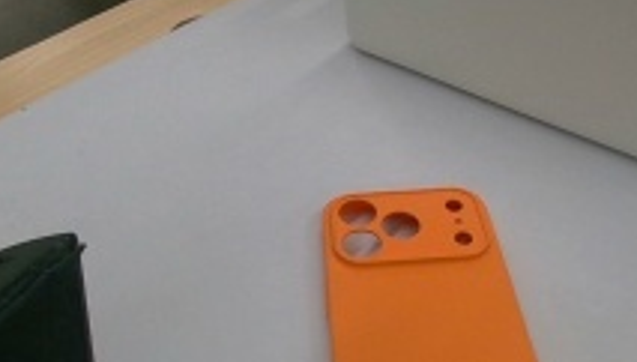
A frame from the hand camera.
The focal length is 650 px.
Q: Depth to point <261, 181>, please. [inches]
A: ~12.9 in
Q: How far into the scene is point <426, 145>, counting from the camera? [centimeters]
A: ~34.1 cm
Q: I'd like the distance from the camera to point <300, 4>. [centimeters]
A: ~45.9 cm
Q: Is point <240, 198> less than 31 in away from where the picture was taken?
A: yep
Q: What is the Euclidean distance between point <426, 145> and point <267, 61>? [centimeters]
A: ~12.3 cm
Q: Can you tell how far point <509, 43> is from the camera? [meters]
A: ~0.332 m
